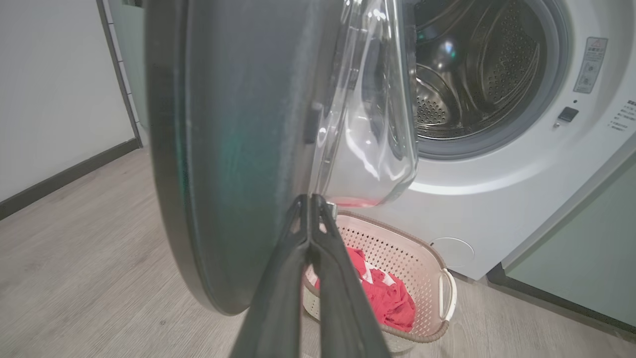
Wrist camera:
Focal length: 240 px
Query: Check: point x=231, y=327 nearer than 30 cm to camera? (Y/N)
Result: N
